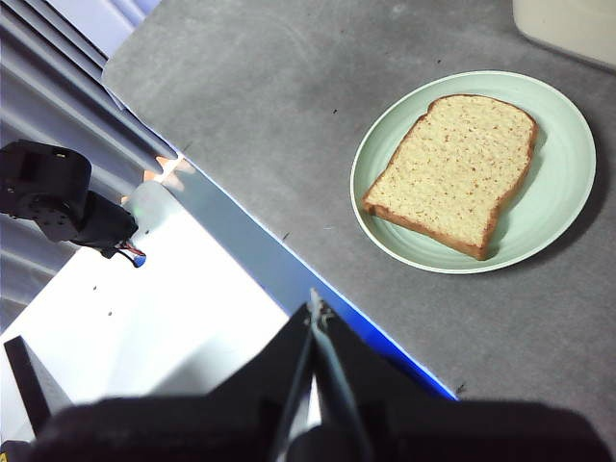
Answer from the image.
Compute the depth of the spot at <67, 396> in camera coordinates. (Unit: centimetres)
=> 47.4
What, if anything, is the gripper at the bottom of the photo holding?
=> The gripper does not appear to be holding anything.
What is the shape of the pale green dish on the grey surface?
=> Round
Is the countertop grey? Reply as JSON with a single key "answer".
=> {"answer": "yes"}
Determine whether the white platform seen at <155, 319> is located at a distance greater than 90 centimetres from the camera. Return a boolean.
=> false
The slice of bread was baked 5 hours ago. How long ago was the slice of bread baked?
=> 5 hours ago
